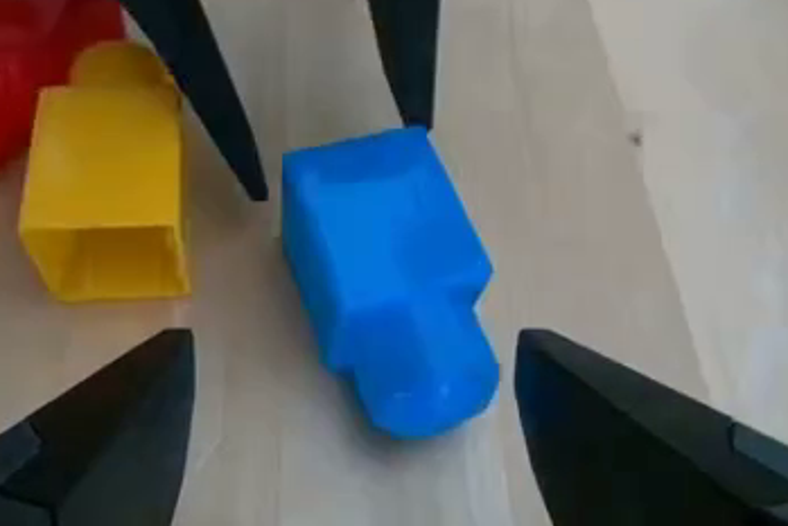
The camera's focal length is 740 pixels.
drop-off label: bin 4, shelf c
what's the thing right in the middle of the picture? it's a blue plastic block with a rounded knob on one end.
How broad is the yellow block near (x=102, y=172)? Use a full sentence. The width of the yellow block near (x=102, y=172) is 0.031 m.
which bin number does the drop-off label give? bin 4
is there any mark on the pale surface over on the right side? yes, there's a small dark spot on it, near the upper right.
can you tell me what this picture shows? a few colourful plastic blocks sit on a pale surface, with dark gripper fingers at the bottom and two dark pointed tips reaching in from the top.
